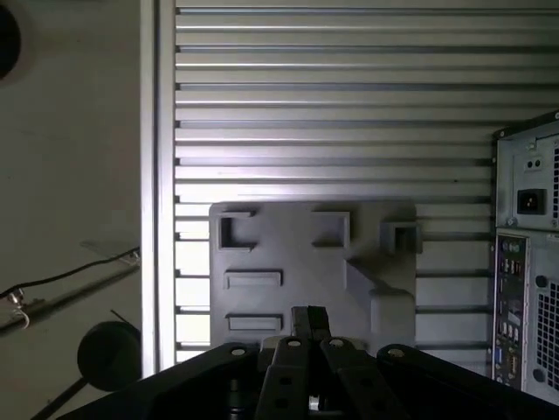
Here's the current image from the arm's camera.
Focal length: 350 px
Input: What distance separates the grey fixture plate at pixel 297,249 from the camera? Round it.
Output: 14 inches
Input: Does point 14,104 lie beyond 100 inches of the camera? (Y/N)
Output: N
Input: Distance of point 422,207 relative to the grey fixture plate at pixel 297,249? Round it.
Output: 6 inches
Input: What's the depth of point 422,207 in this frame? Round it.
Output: 14 inches
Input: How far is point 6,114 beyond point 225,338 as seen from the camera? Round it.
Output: 31 inches
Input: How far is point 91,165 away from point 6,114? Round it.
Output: 13 inches
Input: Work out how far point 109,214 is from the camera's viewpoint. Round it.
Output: 46 inches
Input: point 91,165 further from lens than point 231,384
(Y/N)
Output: Y
